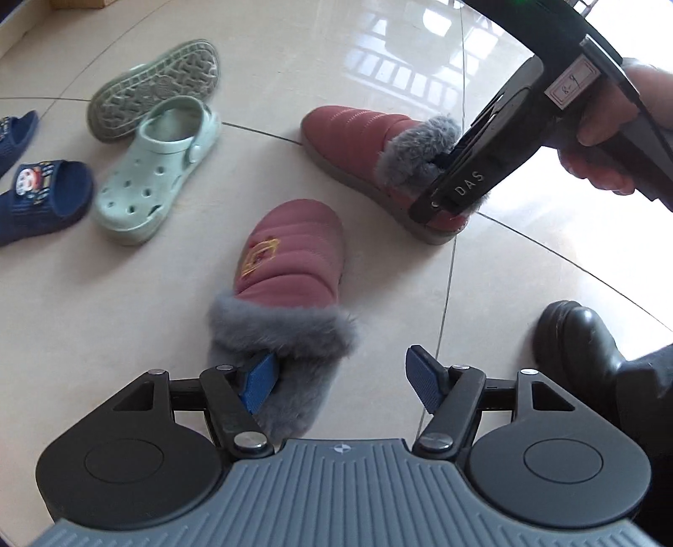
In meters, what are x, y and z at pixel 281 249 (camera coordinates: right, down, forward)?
(-0.041, -0.018, 0.203)

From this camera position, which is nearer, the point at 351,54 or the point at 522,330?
the point at 522,330

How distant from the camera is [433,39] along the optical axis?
18.55 inches

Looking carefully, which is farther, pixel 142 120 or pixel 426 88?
pixel 426 88

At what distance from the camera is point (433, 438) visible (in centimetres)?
6.1

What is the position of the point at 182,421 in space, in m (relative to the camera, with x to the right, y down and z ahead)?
(-0.124, 0.112, 0.202)

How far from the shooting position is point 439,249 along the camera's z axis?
0.31m

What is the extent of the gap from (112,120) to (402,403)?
38.8 centimetres

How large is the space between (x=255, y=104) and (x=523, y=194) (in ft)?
1.20

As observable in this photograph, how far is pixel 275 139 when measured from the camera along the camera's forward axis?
11.97 inches

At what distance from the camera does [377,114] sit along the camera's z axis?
25.2 cm

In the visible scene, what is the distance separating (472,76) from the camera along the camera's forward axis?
452 millimetres

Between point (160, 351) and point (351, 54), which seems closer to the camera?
point (160, 351)

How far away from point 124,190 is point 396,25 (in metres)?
0.56

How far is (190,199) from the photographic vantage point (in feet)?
0.87

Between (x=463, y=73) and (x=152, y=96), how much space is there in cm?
49.2

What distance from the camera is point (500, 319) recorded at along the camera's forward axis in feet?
1.01

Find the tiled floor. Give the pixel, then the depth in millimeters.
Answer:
[126, 320], 222 millimeters
